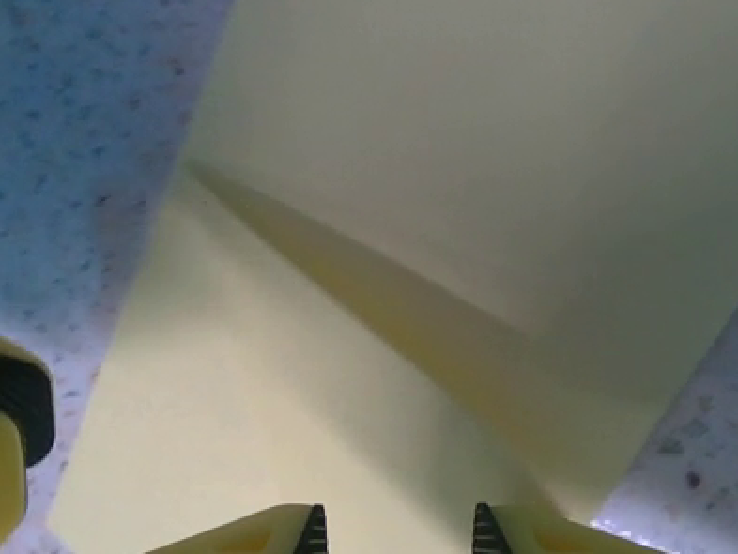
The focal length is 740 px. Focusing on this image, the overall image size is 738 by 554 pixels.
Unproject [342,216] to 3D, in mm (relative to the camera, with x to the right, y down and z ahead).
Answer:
(-4, -10, 125)

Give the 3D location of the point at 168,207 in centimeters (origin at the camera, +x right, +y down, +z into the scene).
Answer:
(-3.8, -1.3, 14.1)

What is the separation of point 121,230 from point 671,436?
107 millimetres

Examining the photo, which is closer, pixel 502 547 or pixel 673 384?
pixel 502 547

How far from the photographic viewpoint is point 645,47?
0.330 feet

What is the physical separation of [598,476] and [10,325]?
12.9 centimetres

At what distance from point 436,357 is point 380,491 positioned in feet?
0.09

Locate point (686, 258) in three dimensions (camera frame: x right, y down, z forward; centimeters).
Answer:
(4.5, -0.3, 10.2)

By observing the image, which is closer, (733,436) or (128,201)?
(733,436)

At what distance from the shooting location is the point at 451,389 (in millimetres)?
121

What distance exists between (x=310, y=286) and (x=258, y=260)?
0.038 ft

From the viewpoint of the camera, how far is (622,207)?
0.344 ft

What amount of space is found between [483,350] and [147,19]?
0.285ft

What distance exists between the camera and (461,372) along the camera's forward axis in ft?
0.39

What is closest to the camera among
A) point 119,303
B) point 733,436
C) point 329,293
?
point 733,436

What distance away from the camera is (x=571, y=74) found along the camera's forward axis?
0.10 m

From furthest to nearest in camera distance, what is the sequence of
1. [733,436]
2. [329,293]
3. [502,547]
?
[329,293] → [733,436] → [502,547]

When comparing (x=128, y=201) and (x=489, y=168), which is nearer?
(x=489, y=168)

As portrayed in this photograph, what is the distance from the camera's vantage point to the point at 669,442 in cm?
10.7

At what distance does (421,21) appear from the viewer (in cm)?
11.4

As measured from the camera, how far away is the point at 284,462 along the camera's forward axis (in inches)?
5.43

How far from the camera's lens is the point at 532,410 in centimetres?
11.5

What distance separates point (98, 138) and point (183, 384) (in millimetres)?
52
